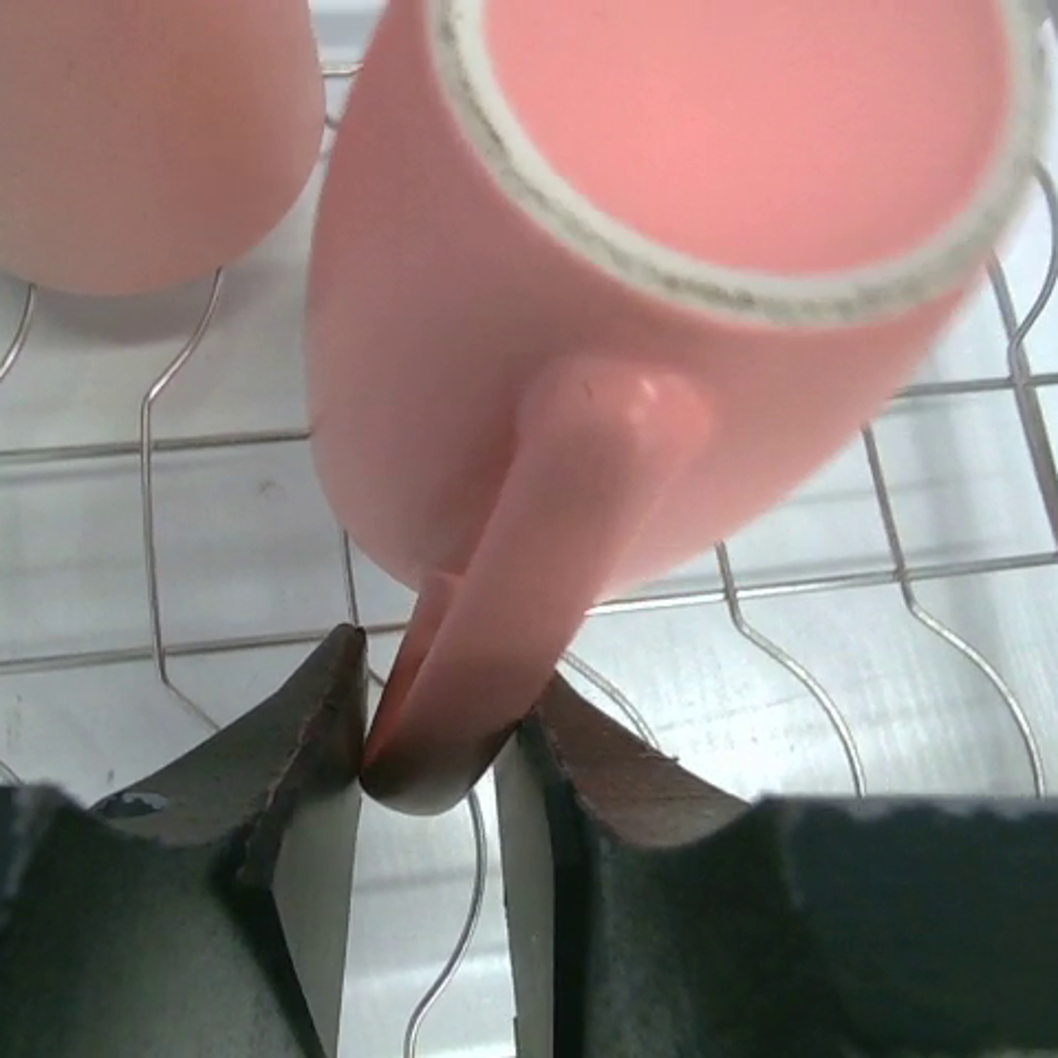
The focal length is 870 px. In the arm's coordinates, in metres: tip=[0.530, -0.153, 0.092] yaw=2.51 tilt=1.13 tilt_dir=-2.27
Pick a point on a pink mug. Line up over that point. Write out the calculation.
Pink mug: at (642, 243)
Going straight down, the gripper lands at: (435, 642)
Offset right in the image ~ 0.005 m
Offset up in the image ~ 0.019 m
Image right, in the arm's axes = (cos(yaw), sin(yaw)) = (cos(2.51), sin(2.51)) = (-0.807, 0.590)
Image up, in the arm's axes = (-sin(yaw), cos(yaw)) = (-0.590, -0.807)
Move = offset right * image right + offset up * image up = 0.005 * (-0.807, 0.590) + 0.019 * (-0.590, -0.807) = (-0.015, -0.012) m
New position = tip + move = (0.530, -0.153) + (-0.015, -0.012) = (0.515, -0.165) m
Length of the move = sqrt((-0.015)**2 + (-0.012)**2) = 0.019 m
Lined up already (within 0.02 m)? 0.019 < 0.02, so yes
